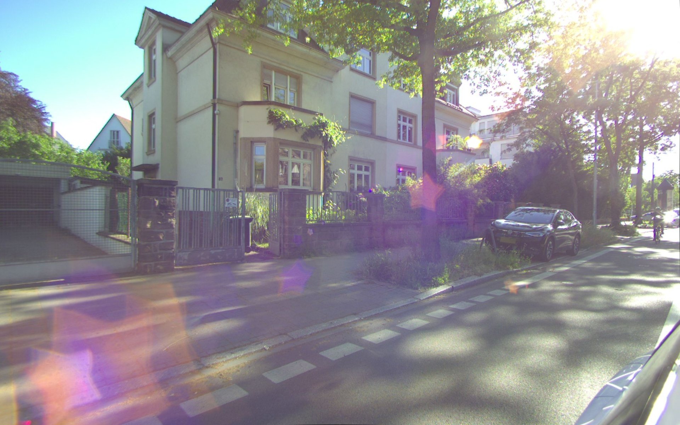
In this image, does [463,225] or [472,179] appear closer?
[463,225]

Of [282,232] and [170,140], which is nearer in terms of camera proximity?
[282,232]

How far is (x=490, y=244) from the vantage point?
996cm

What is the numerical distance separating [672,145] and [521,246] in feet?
110

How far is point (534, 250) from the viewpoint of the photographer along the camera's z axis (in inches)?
411

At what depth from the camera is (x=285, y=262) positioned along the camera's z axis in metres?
8.42

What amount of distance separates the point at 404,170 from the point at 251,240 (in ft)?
44.1

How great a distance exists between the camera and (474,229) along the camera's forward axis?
16355mm

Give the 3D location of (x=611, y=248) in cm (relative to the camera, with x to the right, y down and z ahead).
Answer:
(1102, 153, 1403)

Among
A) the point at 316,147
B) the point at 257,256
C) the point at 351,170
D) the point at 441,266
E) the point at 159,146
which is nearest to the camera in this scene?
the point at 441,266

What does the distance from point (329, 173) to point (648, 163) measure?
32.5 metres

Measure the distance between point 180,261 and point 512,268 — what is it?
25.6 ft

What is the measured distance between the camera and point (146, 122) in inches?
685

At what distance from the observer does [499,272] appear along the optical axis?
8.14m

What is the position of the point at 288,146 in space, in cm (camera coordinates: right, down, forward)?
(-189, -238, 1400)

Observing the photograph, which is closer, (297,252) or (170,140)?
(297,252)

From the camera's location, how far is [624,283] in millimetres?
7350

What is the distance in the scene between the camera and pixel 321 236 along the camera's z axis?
996 cm

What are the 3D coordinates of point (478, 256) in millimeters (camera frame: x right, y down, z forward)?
(3656, 1180, 8980)

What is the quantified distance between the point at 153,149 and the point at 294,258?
11161 mm

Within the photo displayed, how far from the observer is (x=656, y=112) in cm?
3030

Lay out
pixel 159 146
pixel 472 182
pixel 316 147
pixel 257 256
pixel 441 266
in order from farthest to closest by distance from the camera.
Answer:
pixel 472 182 → pixel 159 146 → pixel 316 147 → pixel 257 256 → pixel 441 266

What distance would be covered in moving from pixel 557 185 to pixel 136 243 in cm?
2793
